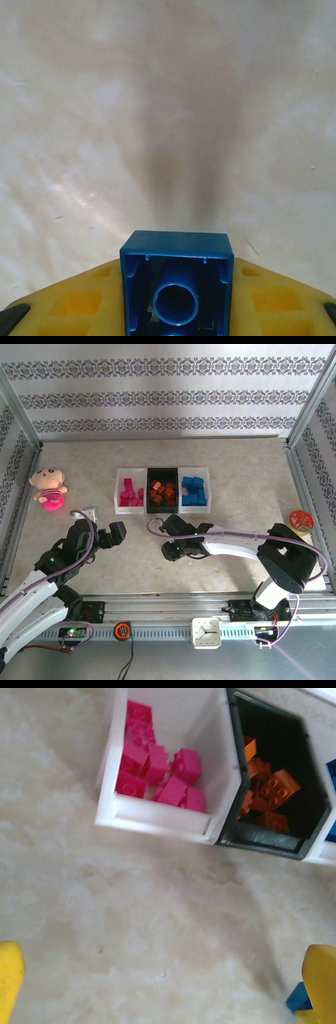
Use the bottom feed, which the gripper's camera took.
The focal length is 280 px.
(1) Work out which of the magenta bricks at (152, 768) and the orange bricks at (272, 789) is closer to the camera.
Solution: Should be the magenta bricks.
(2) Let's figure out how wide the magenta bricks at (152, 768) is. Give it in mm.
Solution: About 24 mm.
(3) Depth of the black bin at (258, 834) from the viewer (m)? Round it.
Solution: Estimated at 0.30 m.
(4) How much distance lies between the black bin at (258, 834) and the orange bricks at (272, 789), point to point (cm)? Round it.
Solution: About 8 cm apart.
